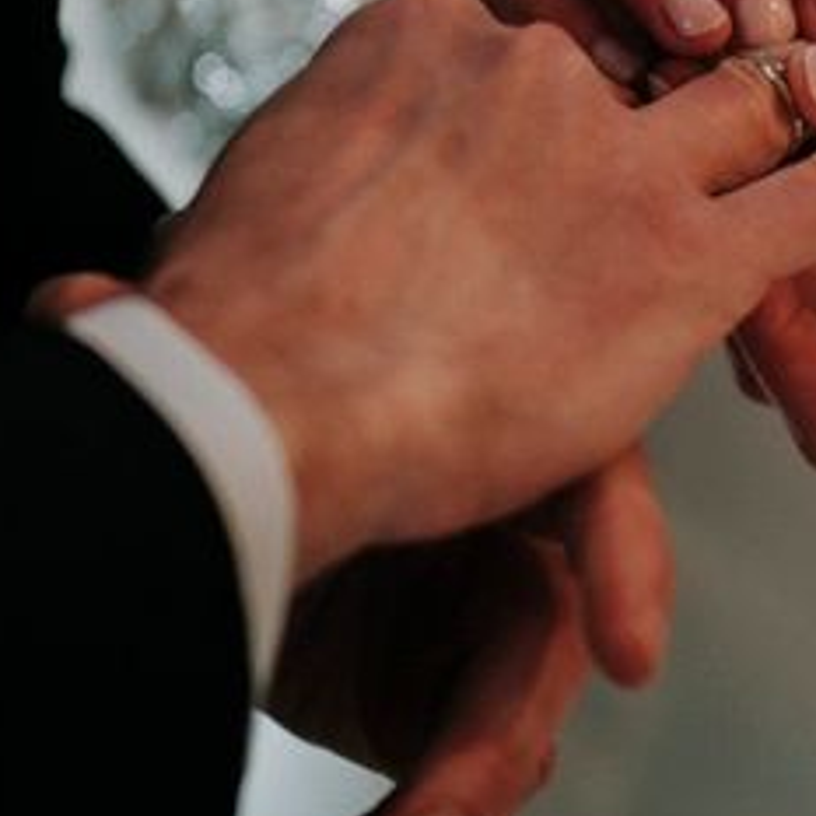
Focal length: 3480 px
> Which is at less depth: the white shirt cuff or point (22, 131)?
The white shirt cuff, I think.
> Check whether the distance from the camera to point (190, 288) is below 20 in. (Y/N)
N.
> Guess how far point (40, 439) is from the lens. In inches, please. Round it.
Around 26 in.
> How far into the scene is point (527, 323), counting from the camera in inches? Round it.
Roughly 28 in.
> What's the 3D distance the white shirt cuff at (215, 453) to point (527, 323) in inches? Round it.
The distance is about 3 in.
